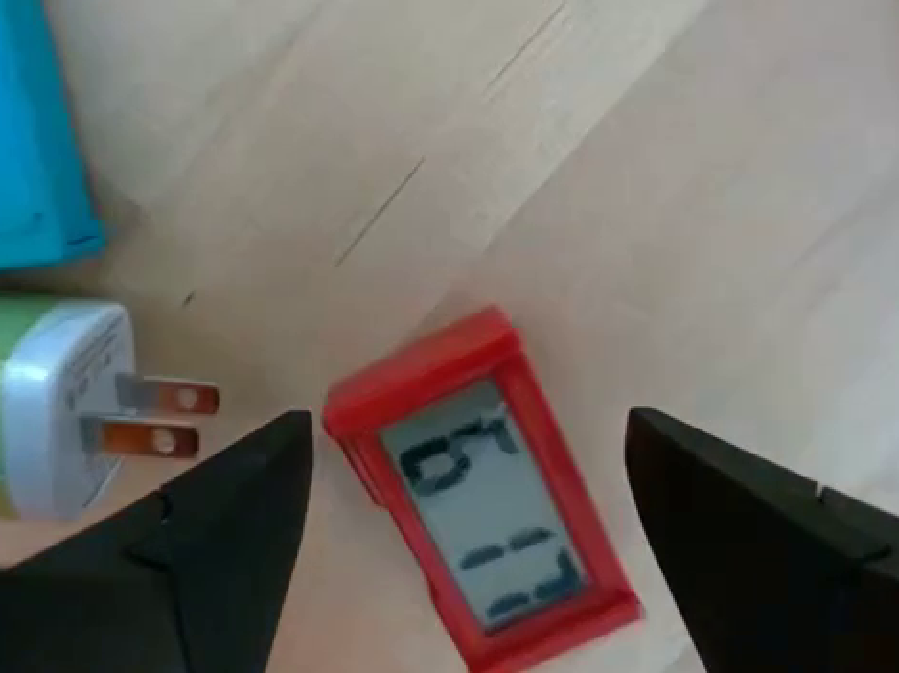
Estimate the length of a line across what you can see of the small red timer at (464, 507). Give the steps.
True size ~ 3.3 cm
Endpoints: (403, 535), (572, 458)
Size in pixels = sqrt((572 - 403)**2 + (535 - 458)**2) = 186 px
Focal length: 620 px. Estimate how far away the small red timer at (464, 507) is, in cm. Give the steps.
Distance from the camera = focal length * true size / size in pixels = 620 * 3.3 / 186 = 11.0 cm
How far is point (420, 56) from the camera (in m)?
0.101
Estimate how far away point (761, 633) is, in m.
0.071
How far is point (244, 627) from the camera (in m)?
0.076
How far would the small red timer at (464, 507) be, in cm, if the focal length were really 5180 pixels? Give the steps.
Distance from the camera = focal length * true size / size in pixels = 5180 * 3.3 / 186 = 91.9 cm
